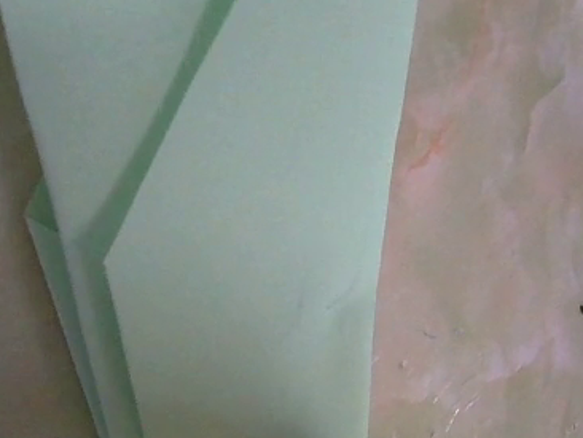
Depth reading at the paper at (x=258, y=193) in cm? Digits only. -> 8.4
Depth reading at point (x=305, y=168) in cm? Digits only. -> 8.9
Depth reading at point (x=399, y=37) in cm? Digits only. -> 10.5
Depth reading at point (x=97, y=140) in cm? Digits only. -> 7.1
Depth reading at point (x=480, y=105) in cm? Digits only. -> 12.3
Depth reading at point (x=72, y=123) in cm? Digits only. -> 6.9
